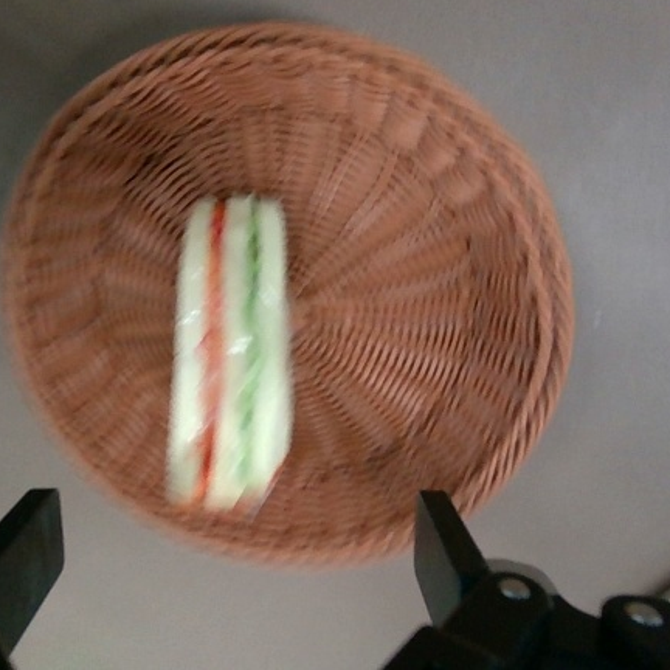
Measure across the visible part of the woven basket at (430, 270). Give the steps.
True size ≈ 28.8 cm
Edge pixels: (52, 427), (523, 155)
Size in pixels = √((523 − 52)² + (427 − 155)²) = 544 px
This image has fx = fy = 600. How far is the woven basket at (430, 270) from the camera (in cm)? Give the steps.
Depth = focal length × true size ÷ size in pixels = 600 × 28.8 ÷ 544 = 31.8 cm
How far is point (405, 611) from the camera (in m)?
0.427
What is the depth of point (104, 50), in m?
0.318
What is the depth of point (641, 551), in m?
0.382
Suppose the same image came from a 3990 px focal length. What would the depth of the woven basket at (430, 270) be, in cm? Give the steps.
Depth = focal length × true size ÷ size in pixels = 3990 × 28.8 ÷ 544 = 211.2 cm
